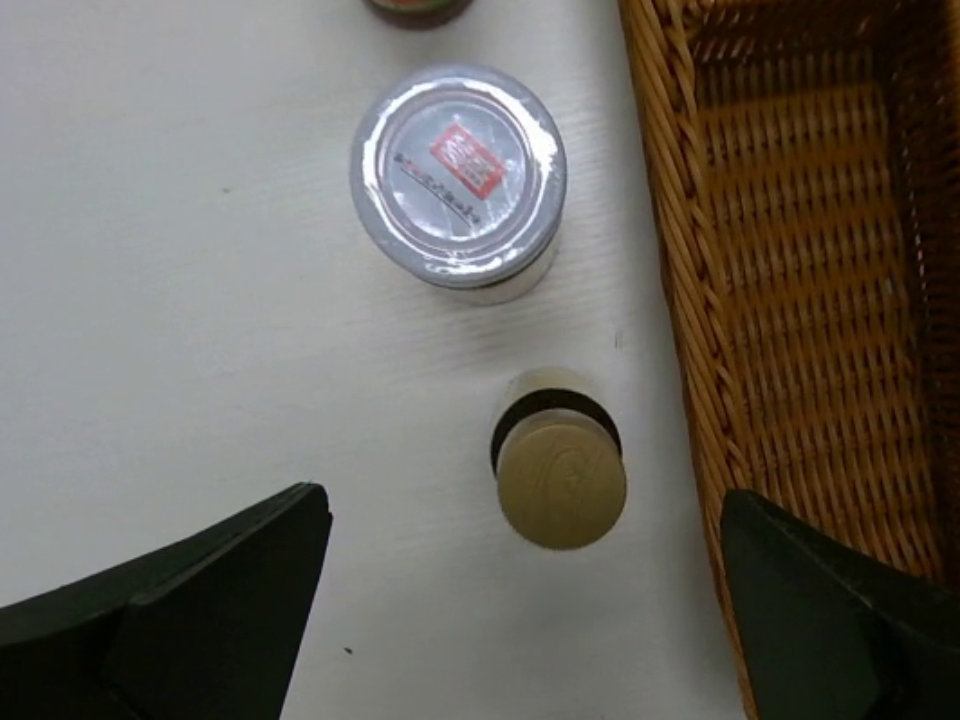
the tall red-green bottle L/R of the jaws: Left
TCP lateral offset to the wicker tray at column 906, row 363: 15.4 cm right
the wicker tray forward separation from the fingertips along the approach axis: 12.3 cm
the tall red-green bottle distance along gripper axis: 21.2 cm
